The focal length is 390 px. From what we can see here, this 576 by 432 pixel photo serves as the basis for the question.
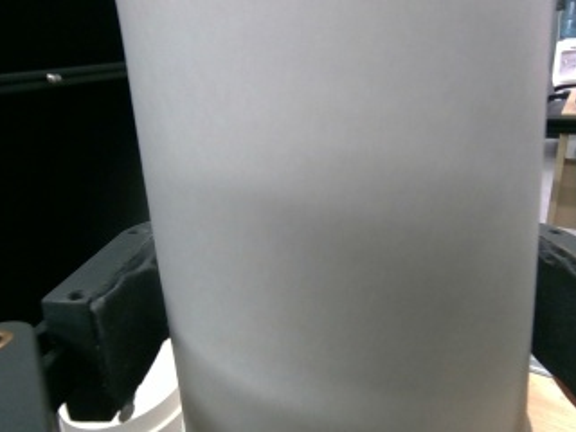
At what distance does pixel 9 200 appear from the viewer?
88.3cm

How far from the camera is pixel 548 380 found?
43.3 cm

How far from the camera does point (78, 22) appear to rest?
3.108 feet

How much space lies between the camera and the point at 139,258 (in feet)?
0.257

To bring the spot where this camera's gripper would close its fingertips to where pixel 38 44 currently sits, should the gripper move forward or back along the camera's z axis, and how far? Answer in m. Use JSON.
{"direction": "forward", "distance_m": 0.776}

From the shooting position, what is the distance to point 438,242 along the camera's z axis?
0.053 m

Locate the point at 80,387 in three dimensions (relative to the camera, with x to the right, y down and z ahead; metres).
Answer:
(-0.035, 0.029, 0.068)

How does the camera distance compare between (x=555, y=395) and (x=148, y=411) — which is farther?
(x=555, y=395)

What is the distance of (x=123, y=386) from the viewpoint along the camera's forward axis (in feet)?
0.235

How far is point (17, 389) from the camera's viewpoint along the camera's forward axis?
52 mm

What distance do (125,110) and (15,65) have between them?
258 millimetres

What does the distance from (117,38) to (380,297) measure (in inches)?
46.19

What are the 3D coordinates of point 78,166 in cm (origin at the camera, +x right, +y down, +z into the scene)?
(-51.9, -12.3, 99.2)

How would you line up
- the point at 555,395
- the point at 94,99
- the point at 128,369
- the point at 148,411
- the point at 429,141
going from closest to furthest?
the point at 429,141, the point at 128,369, the point at 148,411, the point at 555,395, the point at 94,99

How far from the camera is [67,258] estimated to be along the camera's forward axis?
99.8cm

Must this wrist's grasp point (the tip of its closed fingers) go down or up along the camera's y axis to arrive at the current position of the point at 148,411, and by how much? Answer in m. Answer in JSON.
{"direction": "down", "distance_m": 0.077}

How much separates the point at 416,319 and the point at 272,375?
2.4 cm

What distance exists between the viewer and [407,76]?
0.156 ft

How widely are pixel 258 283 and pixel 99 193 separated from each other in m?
1.105

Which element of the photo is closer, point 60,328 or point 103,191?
point 60,328

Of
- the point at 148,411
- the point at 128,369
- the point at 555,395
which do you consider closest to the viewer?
the point at 128,369

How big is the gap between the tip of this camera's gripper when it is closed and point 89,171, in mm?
1049

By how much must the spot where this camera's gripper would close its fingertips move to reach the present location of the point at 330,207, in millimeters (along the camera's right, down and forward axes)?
(-9, -7, -60)

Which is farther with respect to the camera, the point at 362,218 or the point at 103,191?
the point at 103,191

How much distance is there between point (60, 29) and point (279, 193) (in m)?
1.098

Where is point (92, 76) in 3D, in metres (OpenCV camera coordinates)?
(-0.478, -0.343, 0.978)

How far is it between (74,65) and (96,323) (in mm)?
1077
